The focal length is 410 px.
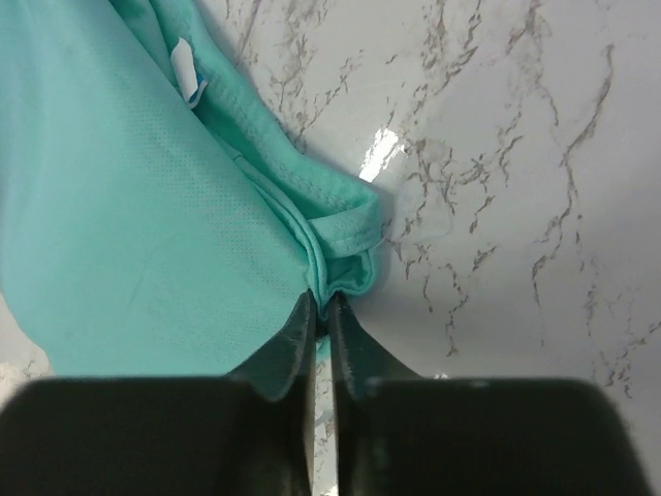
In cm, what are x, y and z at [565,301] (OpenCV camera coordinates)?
(6.9, 1.5, 11.6)

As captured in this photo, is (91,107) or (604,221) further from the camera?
(91,107)

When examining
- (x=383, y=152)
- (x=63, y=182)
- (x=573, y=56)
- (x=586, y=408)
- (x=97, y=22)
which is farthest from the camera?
(x=63, y=182)

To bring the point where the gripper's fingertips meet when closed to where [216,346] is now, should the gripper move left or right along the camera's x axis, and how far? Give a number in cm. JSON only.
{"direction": "left", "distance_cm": 4.8}

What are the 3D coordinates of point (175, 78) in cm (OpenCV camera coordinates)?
(-6.2, -6.9, 16.1)

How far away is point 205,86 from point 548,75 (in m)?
0.119

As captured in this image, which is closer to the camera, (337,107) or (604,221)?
(604,221)

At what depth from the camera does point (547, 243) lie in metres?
0.115

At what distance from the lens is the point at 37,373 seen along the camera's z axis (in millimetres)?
294

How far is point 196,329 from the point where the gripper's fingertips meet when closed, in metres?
0.069

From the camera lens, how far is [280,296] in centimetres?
15.7

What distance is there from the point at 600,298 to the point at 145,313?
7.35 inches

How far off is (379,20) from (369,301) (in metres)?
0.093

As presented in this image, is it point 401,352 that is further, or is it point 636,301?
point 401,352

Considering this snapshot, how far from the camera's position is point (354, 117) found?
5.37 inches

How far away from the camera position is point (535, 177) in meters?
0.114

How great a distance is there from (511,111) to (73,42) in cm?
16.9

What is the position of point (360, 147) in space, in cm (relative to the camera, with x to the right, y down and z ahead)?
(1.1, -3.5, 13.7)

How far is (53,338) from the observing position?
233 mm

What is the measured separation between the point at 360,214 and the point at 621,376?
89 millimetres

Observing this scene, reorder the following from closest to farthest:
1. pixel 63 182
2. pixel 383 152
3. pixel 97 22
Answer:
pixel 383 152 → pixel 97 22 → pixel 63 182

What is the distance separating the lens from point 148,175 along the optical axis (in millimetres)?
163

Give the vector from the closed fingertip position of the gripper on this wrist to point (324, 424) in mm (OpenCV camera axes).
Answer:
(0, 53, 19)

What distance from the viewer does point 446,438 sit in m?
0.031

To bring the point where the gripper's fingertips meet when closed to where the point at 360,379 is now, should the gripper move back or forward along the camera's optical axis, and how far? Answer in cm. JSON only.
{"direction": "back", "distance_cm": 7.3}

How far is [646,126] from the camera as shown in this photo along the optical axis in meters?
0.100

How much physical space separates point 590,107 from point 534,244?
0.039m
